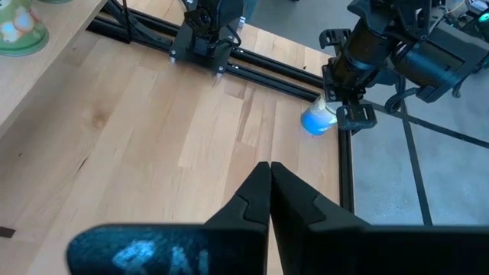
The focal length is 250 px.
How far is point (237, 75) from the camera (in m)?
0.576
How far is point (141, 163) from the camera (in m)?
0.428
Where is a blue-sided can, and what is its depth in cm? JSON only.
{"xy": [318, 118], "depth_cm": 52.0}
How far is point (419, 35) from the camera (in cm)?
27.0
